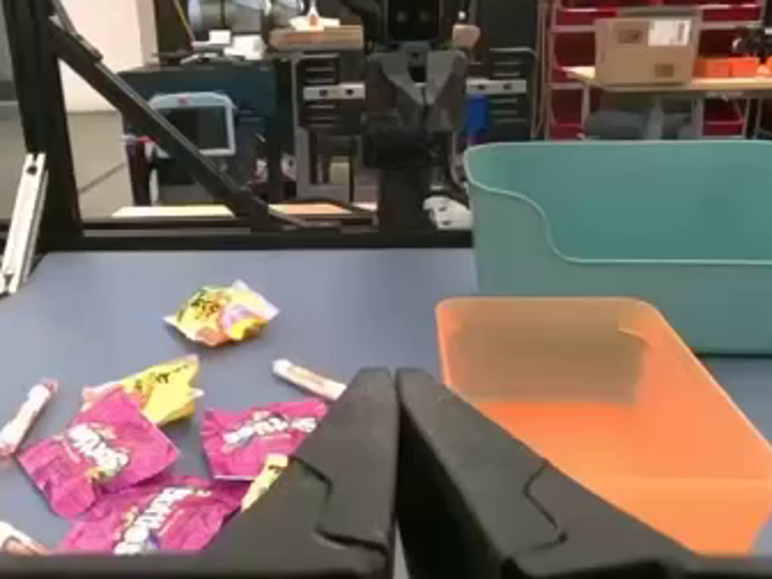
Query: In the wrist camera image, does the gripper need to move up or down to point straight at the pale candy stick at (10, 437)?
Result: Down
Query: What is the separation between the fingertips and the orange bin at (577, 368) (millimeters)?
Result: 373 millimetres
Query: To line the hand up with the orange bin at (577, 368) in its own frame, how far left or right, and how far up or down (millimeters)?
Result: 140 millimetres to the right / 161 millimetres down
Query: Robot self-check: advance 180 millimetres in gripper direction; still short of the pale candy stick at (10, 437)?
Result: Yes
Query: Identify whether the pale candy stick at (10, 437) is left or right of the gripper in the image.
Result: Left
